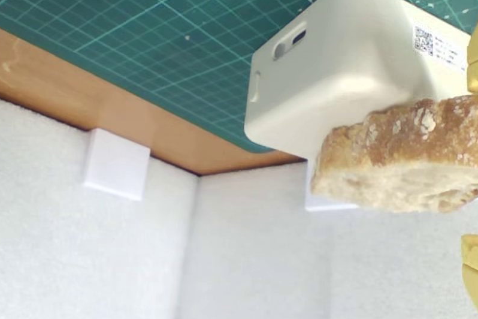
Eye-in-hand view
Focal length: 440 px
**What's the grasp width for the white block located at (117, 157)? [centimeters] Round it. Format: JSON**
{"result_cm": 8}

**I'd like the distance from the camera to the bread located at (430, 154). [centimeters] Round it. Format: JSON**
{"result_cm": 20}

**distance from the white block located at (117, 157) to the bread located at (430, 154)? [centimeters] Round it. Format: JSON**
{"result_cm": 38}

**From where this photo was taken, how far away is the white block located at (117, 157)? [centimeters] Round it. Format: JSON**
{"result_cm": 52}

